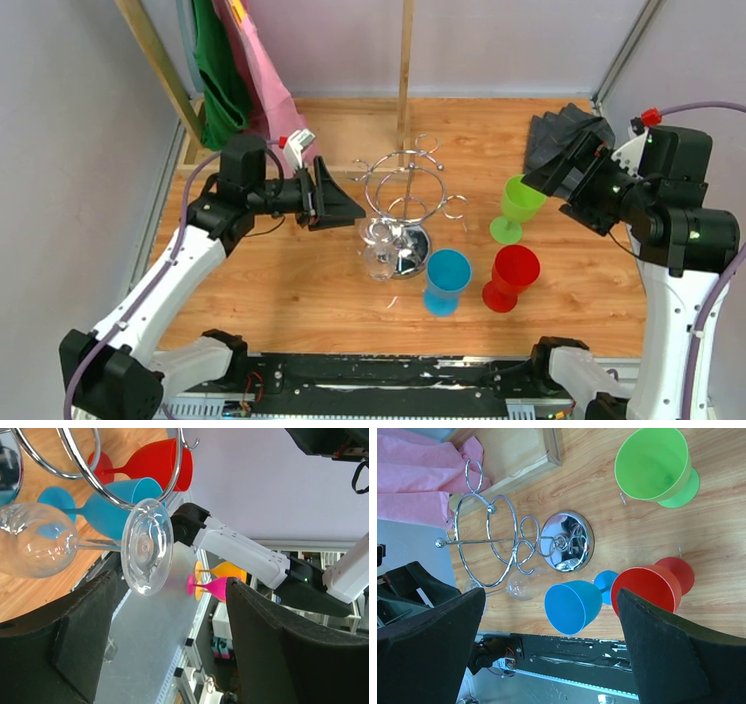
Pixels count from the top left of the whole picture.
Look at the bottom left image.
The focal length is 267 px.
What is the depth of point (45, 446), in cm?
38.3
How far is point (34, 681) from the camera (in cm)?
6.4
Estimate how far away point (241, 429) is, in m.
0.71
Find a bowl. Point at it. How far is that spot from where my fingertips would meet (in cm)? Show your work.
Where the fingertips would meet: at (169, 576), depth ~ 14.9 cm
Bowl: at (20, 538), depth ~ 20.7 cm
Forward = object depth - fingertip depth = 20.7 - 14.9 = 5.8 cm
Right of the fingertips ~ -11.7 cm
Down from the fingertips ~ -2.2 cm
Straight-line distance = sqrt(forward**2 + right**2 + down**2) = sqrt(5.8**2 + (-11.7)**2 + (-2.2)**2) = 13.2 cm
